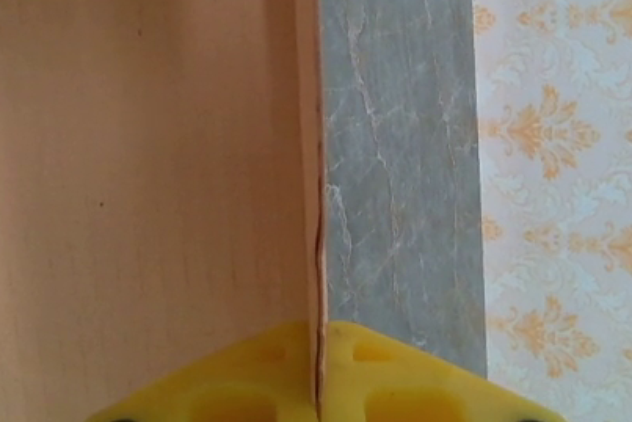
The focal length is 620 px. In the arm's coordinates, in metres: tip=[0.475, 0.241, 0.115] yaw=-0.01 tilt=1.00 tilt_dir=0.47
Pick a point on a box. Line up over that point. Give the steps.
Box: pixel (69, 115)
Going straight down, the gripper lands at: (145, 296)
Offset right in the image ~ -0.010 m
Offset up in the image ~ 0.036 m
Image right, in the arm's axes = (cos(yaw), sin(yaw)) = (cos(-0.01), sin(-0.01)) = (1.000, -0.010)
Image up, in the arm's axes = (-sin(yaw), cos(yaw)) = (0.010, 1.000)
Move = offset right * image right + offset up * image up = -0.010 * (1.000, -0.010) + 0.036 * (0.010, 1.000) = (-0.010, 0.036) m
Goal = tip + move = (0.475, 0.241) + (-0.010, 0.036) = (0.465, 0.277) m
Distance to move = sqrt((-0.010)**2 + 0.036**2) = 0.037 m
Lined up before moving (within 0.02 m)? 0.037 >= 0.02, so no
